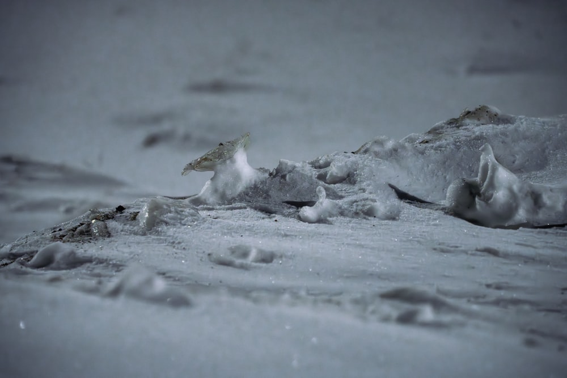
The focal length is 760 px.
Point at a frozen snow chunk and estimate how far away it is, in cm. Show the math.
Pixel: (146, 288)
Endpoints: (111, 284), (188, 298)
Apparent size = sqrt((188 - 111)**2 + (298 - 284)**2) = 78 px
Physical size ~ 13.0 cm
Distance from the camera = focal length * physical size / apparent size = 760 * 13.0 / 78 = 126.7 cm
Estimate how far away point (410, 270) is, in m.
1.38
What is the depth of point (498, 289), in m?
1.31
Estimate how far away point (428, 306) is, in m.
1.22
